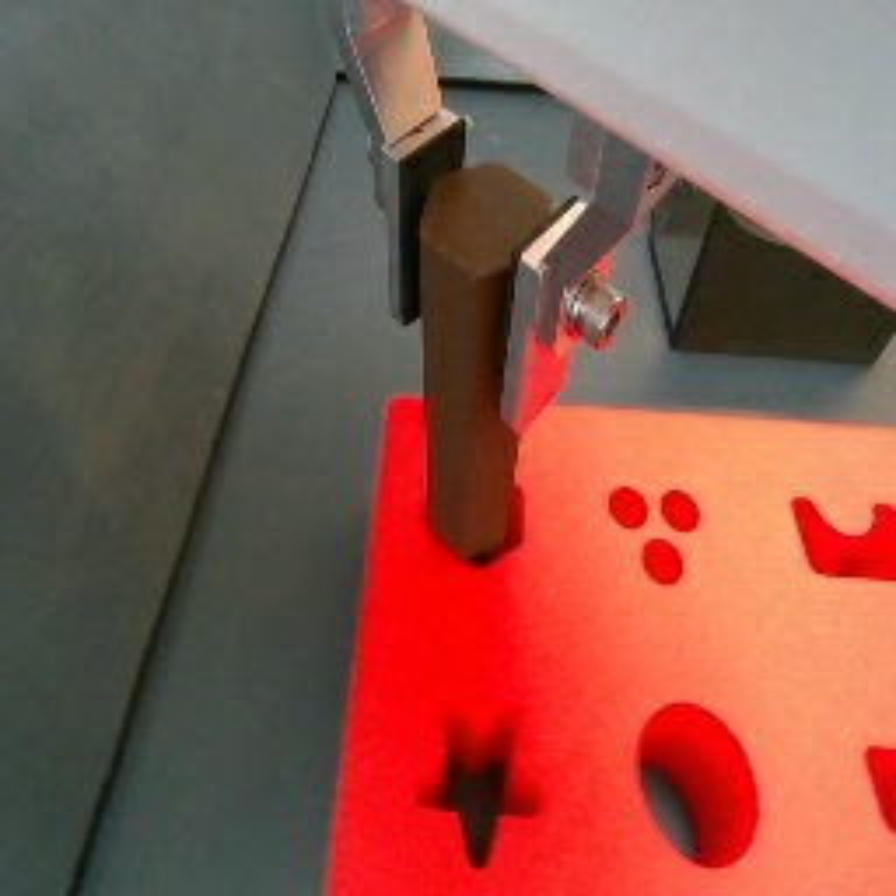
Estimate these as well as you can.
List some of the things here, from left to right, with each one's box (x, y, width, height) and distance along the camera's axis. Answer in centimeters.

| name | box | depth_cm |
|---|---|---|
| red shape sorting board | [329, 399, 567, 497] | 18.0 |
| black box | [651, 182, 245, 182] | 29.3 |

